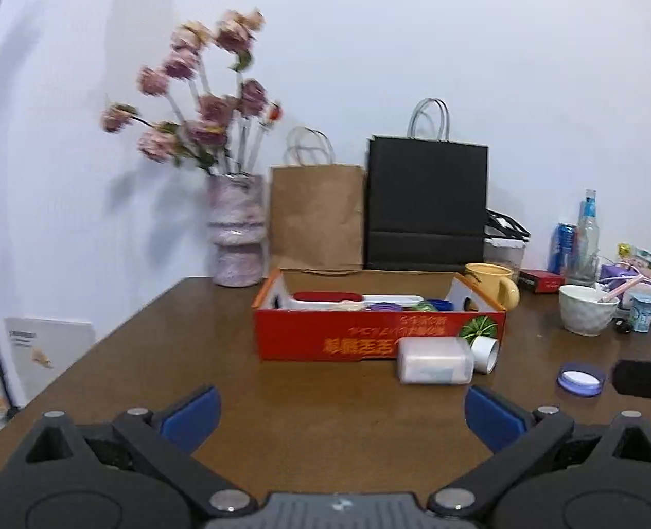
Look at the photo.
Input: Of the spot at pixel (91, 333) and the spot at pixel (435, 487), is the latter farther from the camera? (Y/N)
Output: N.
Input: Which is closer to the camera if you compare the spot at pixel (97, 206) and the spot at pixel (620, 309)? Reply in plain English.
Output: Of the spot at pixel (97, 206) and the spot at pixel (620, 309), nearest the camera position is the spot at pixel (620, 309).
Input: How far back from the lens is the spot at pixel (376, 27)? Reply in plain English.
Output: From the lens, the spot at pixel (376, 27) is about 30.7 in away.
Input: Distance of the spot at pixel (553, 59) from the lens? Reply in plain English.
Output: Measured from the camera, the spot at pixel (553, 59) is 30.2 in away.
